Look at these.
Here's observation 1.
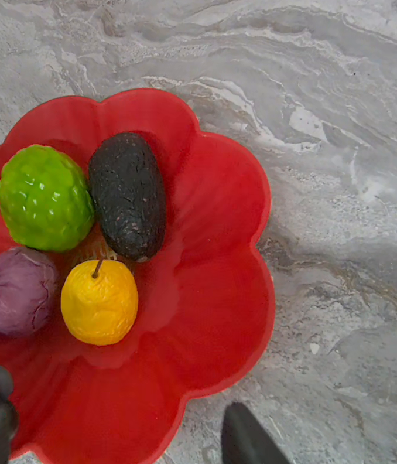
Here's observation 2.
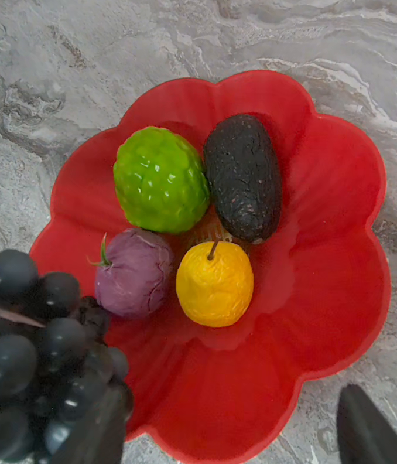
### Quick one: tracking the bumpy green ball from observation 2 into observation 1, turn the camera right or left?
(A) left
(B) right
(A)

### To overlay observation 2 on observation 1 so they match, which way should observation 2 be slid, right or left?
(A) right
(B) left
(B)

